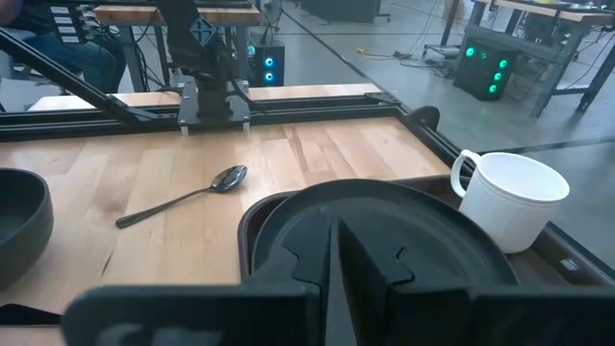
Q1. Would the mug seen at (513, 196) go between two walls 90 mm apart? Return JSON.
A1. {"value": false}

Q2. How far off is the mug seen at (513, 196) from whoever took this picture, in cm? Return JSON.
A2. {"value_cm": 30.6}

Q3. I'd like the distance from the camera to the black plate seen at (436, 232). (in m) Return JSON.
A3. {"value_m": 0.363}

